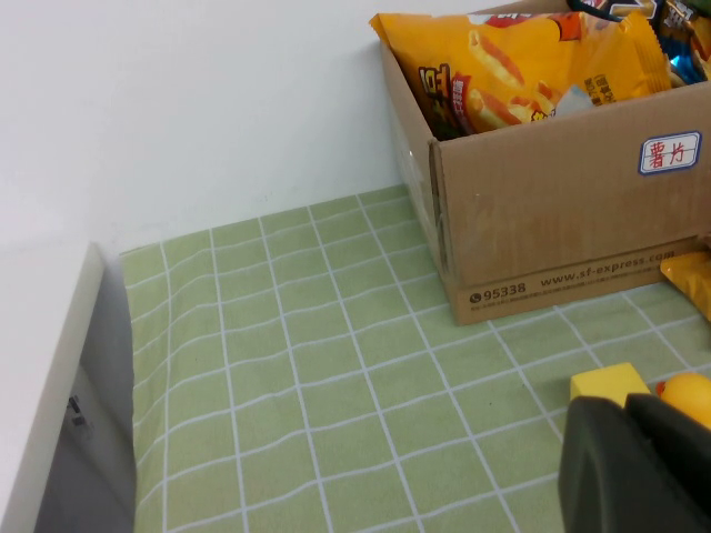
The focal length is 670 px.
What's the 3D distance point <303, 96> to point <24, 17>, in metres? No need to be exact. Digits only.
0.24
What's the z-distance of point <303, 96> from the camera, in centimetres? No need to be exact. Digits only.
63
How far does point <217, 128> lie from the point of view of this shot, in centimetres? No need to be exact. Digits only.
64
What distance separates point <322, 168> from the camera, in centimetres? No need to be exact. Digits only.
68
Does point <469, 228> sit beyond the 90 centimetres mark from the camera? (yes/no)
no
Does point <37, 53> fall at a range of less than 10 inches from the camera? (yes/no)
no
